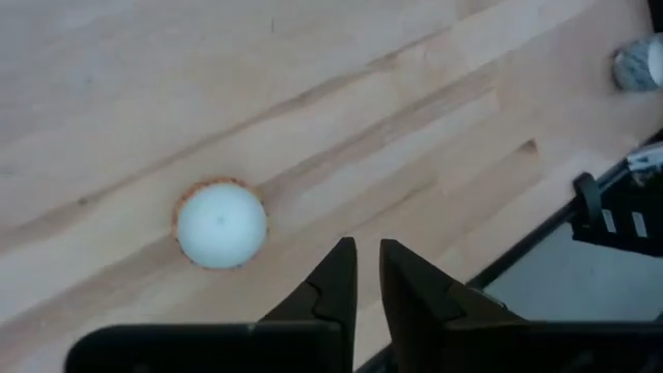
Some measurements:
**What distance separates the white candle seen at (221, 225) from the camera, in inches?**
8.4

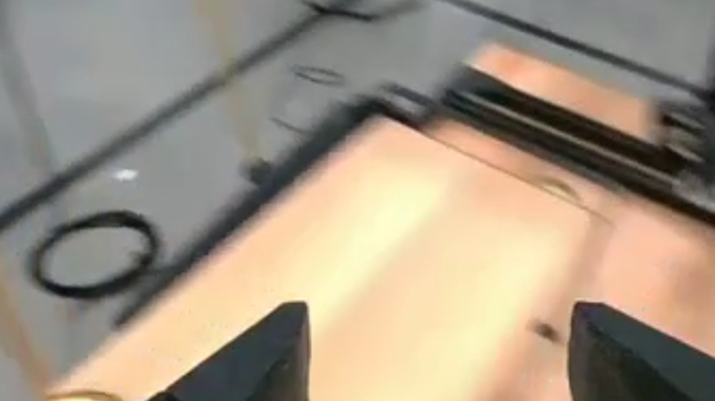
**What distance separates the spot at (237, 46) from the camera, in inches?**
102.5

